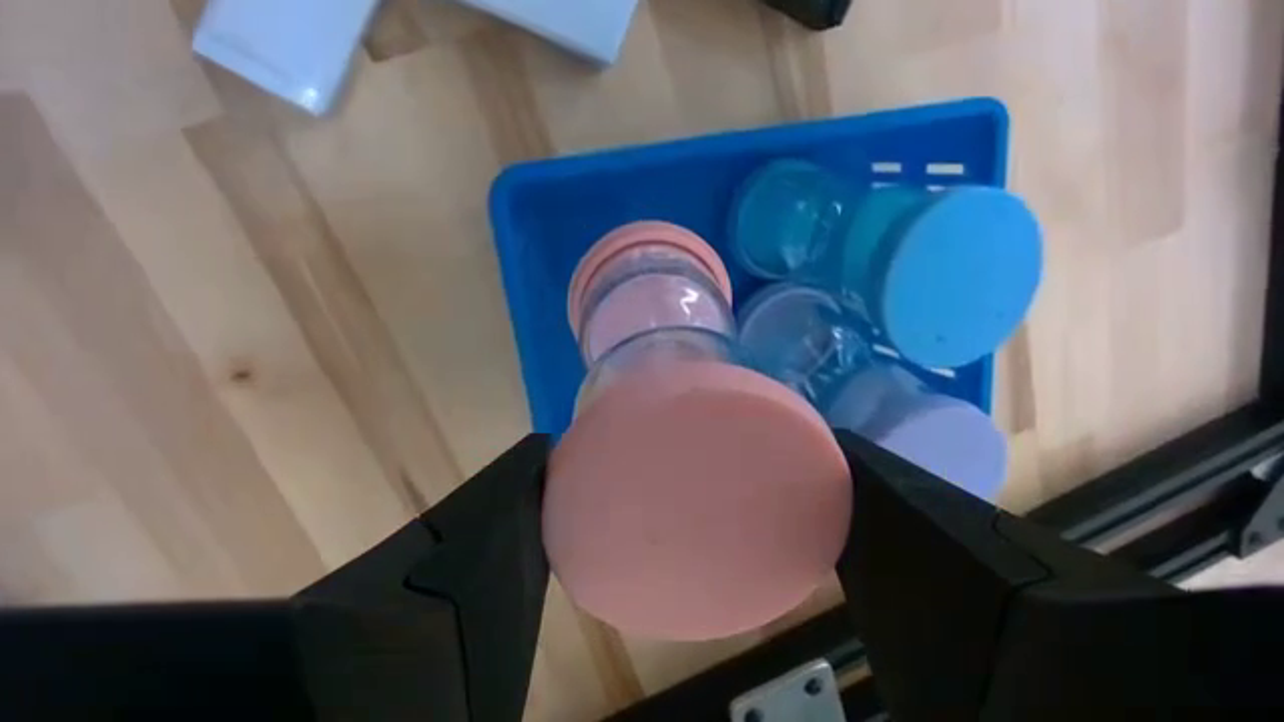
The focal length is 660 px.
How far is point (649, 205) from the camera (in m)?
0.22
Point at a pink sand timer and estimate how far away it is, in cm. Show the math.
Pixel: (689, 452)
Endpoints: (573, 420), (841, 452)
Apparent size = sqrt((841 - 573)^2 + (452 - 420)^2) = 270 px
Real size: about 3.7 cm
Distance from the camera = focal length * real size / apparent size = 660 * 3.7 / 270 = 9.0 cm
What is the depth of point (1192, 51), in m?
0.27
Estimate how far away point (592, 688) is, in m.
0.29
